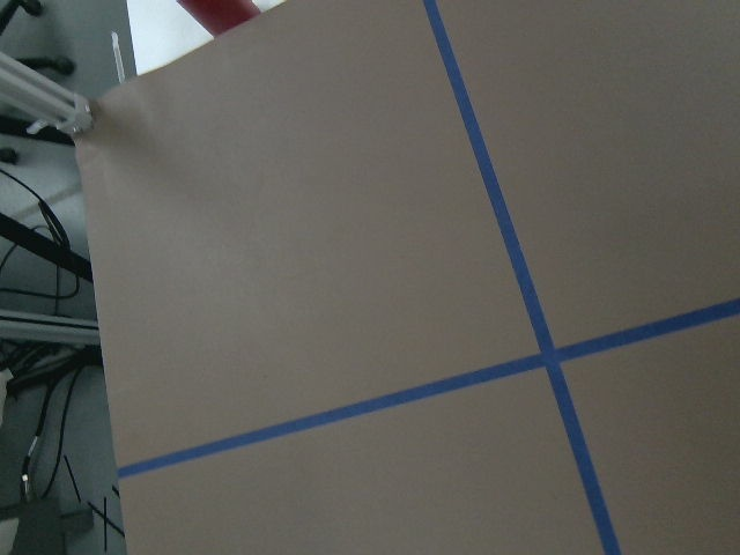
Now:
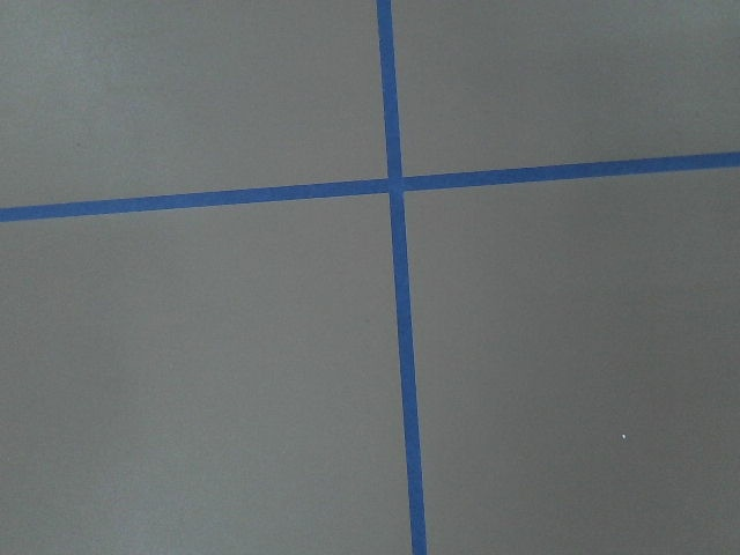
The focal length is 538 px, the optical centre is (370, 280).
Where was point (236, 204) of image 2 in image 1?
[405, 403]
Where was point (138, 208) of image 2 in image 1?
[322, 423]
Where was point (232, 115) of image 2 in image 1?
[386, 324]
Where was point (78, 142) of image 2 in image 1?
[265, 374]
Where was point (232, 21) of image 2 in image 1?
[370, 245]
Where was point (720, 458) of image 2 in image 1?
out of view
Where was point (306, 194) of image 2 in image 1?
[467, 383]
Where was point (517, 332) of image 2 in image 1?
[724, 489]
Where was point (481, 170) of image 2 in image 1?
[633, 326]
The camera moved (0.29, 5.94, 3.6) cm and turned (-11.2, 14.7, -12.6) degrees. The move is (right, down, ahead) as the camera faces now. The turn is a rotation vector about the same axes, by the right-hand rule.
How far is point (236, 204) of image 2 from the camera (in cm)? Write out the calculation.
In image 1: (405, 403)
Lens distortion: small
Without the rotation = (405, 403) rotated by (11.2, -14.7, 12.6) degrees = (251, 287)
Shift in y = 287 - 204 = 83 px
Pixels from centre = 287 - 280 = 7 px
Depth = (focal length * move down - pixels from centre * move ahead) / shift = (538 * 5.94 - 7 * 3.6) / 83 = (3195.72 - 25.2) / 83 = 3170.52 / 83 = 38.2 cm
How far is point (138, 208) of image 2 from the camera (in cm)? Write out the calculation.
In image 1: (322, 423)
Lens distortion: small
Without the rotation = (322, 423) rotated by (11.2, -14.7, 12.6) degrees = (161, 291)
Shift in y = 291 - 208 = 83 px
Pixels from centre = 291 - 280 = 11 px
Depth = (focal length * move down - pixels from centre * move ahead) / shift = (538 * 5.94 - 11 * 3.6) / 83 = (3195.72 - 39.6) / 83 = 3156.12 / 83 = 38.0 cm
